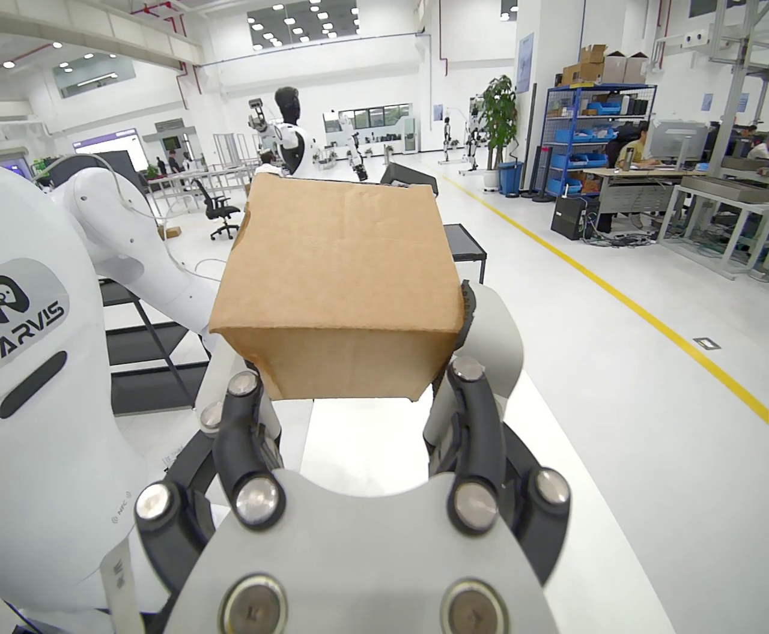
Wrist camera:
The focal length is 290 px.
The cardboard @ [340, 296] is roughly 7.9 cm across.
